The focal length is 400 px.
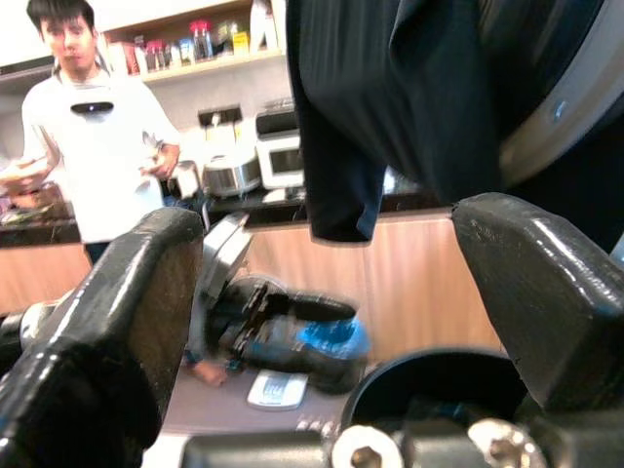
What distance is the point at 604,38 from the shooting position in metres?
0.214

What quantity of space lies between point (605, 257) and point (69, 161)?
144.2 centimetres

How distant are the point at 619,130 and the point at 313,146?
0.349 meters

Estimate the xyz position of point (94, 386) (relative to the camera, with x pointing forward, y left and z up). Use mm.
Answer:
(59, 33, -24)

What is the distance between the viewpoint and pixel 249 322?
0.277m

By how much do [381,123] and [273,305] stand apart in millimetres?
193

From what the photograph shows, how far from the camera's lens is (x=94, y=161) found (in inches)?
49.34

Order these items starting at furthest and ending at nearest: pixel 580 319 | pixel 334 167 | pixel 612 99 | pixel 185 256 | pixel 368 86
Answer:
pixel 334 167 > pixel 368 86 > pixel 612 99 > pixel 185 256 > pixel 580 319

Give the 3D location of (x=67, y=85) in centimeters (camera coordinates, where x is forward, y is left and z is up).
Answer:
(118.7, 74.0, 43.9)

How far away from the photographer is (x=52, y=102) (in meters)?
1.193

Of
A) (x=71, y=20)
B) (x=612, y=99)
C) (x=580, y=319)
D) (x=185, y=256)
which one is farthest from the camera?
(x=71, y=20)

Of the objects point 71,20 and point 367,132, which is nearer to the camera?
point 367,132

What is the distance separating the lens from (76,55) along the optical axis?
108.2 cm

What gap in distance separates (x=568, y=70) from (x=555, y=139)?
4.2 cm

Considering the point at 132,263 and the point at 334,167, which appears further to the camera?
the point at 334,167

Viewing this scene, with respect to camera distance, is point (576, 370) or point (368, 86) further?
point (368, 86)

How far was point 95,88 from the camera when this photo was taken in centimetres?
120.4

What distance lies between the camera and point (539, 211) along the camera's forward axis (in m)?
0.078

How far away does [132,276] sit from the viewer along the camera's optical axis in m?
0.064

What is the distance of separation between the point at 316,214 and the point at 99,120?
1.004 meters

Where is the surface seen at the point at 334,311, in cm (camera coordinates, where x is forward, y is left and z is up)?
(32.4, -1.9, -6.7)

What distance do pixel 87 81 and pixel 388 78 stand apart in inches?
47.16

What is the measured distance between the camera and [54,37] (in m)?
1.048
